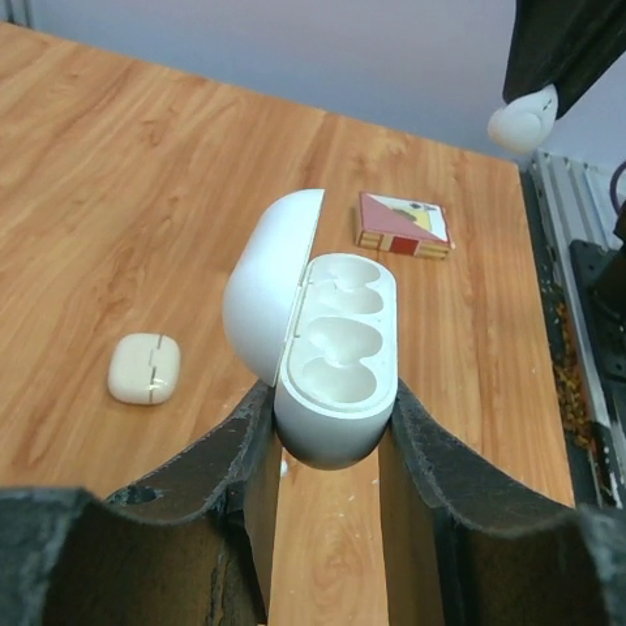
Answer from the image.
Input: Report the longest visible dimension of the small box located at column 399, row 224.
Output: 9.3 centimeters
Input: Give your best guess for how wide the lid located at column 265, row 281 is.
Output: 1.3 centimeters
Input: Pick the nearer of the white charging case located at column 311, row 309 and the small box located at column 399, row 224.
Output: The white charging case
